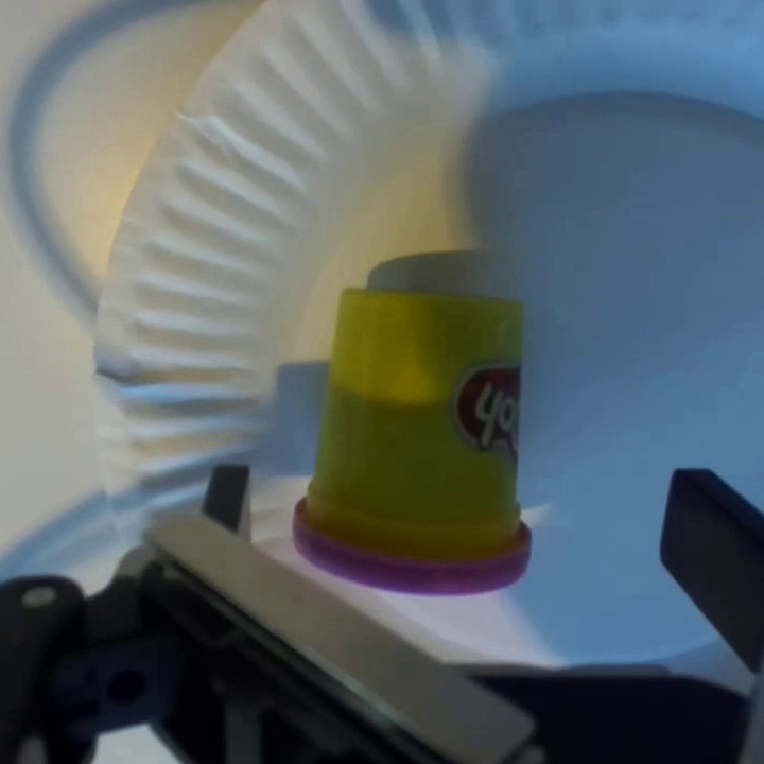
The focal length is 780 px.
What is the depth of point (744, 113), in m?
0.156
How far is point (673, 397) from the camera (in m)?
0.177
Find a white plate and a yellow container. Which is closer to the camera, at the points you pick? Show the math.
White plate: at (206, 244), depth ≈ 16.8 cm
Yellow container: at (423, 424), depth ≈ 13.9 cm
Compare the depths: 13.9 < 16.8
Closer to the camera: yellow container
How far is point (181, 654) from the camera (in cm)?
10.7
